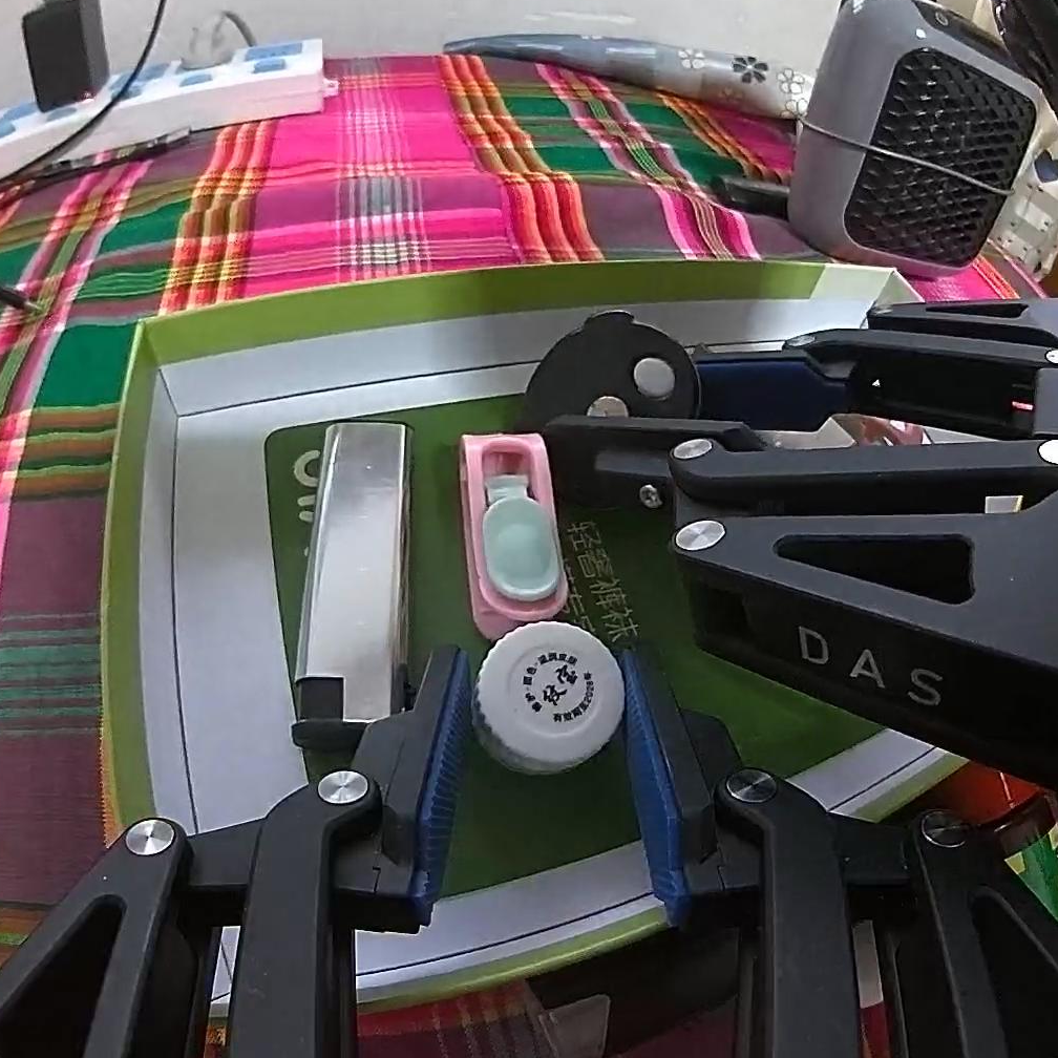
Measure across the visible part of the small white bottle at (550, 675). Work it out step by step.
True size ~ 2.8 cm
Edge pixels: (550, 621), (550, 775)
Apparent size = 775 - 621 = 154 px
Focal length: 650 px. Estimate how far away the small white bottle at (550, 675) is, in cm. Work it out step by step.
Depth = focal length * true size / apparent size = 650 * 2.8 / 154 = 11.8 cm
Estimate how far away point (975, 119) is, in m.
0.192
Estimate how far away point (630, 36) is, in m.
0.492
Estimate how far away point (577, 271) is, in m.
0.164
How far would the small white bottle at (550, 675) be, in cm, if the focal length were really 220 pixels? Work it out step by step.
Depth = focal length * true size / apparent size = 220 * 2.8 / 154 = 4.0 cm
